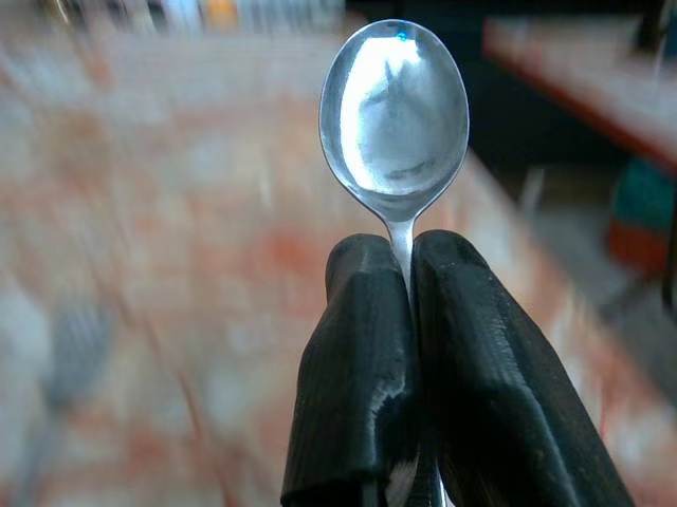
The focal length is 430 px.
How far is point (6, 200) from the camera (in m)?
0.29
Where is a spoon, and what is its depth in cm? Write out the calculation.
Location: (395, 111)
Edges: (319, 118), (455, 175)
Apparent size = sqrt((455 - 319)**2 + (175 - 118)**2) = 147 px
True size ~ 4.1 cm
Distance = focal length * true size / apparent size = 430 * 4.1 / 147 = 12.0 cm
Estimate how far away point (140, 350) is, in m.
0.20
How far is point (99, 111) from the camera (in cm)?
40.7
